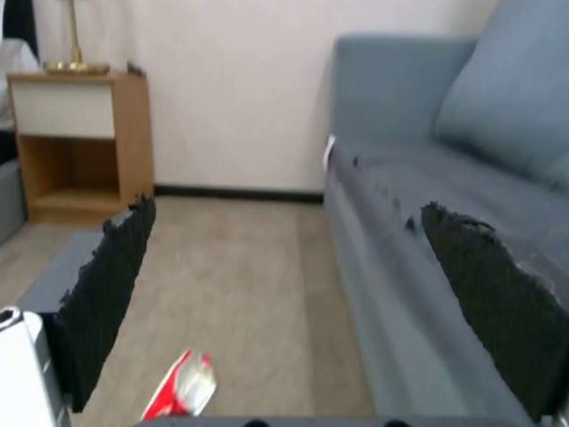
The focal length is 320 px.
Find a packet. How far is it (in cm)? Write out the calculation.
Position in the image: (183, 385)
Edge pixels: (162, 380), (205, 406)
Apparent span = √((205 - 162)² + (406 - 380)²) = 50 px
Physical span ≈ 10.0 cm
Depth = focal length × physical span / apparent span = 320 × 10.0 / 50 = 64.0 cm
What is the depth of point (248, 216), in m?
1.390
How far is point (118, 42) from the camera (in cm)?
141.3
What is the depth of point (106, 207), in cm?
125.0
